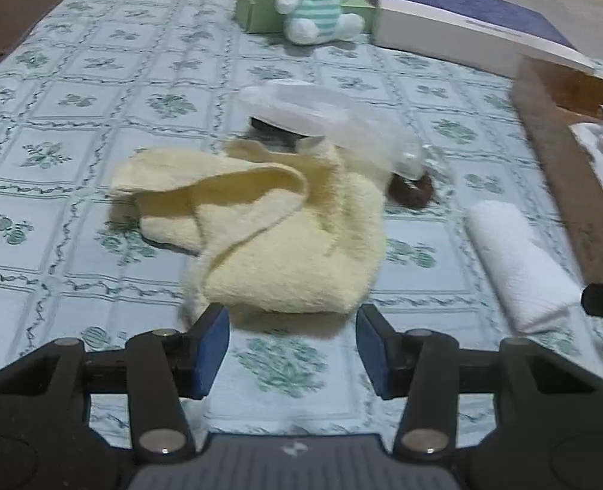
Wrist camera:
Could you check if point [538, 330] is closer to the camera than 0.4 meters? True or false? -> true
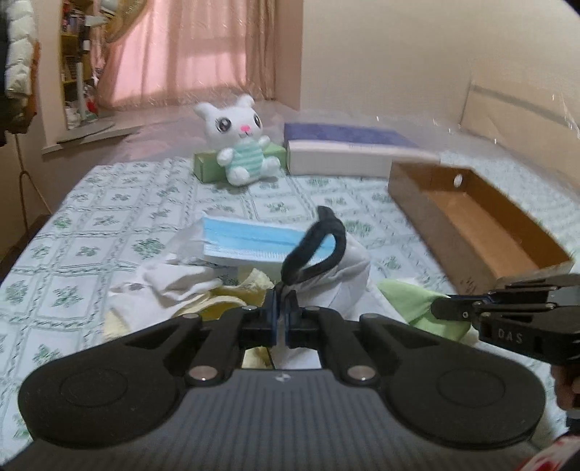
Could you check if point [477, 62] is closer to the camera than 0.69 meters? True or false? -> false
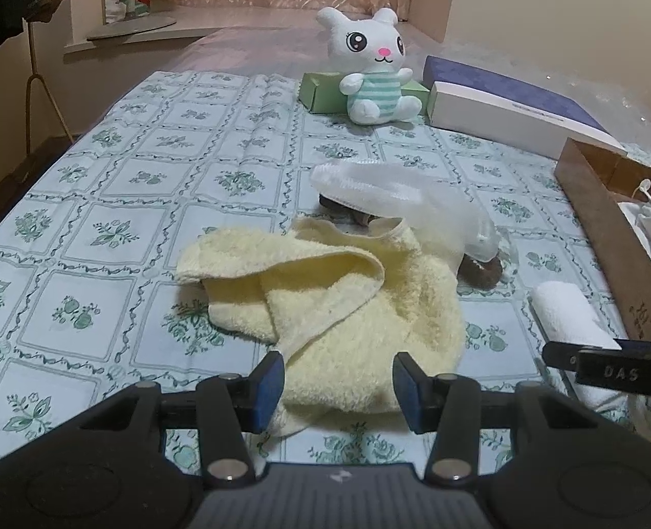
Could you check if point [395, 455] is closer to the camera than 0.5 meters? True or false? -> true
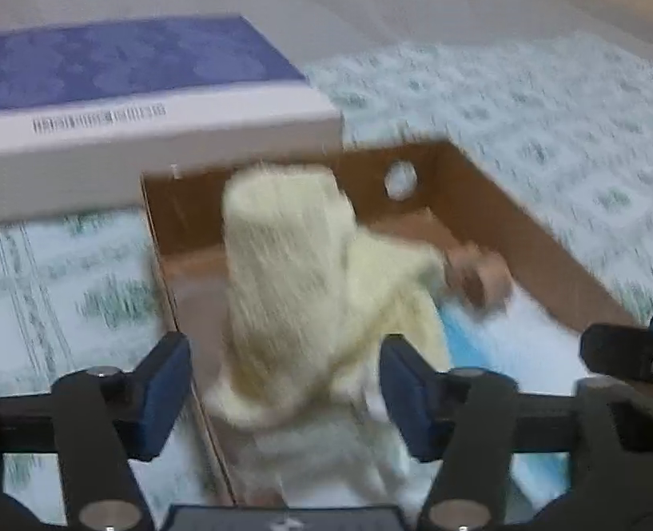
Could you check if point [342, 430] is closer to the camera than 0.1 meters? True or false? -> false
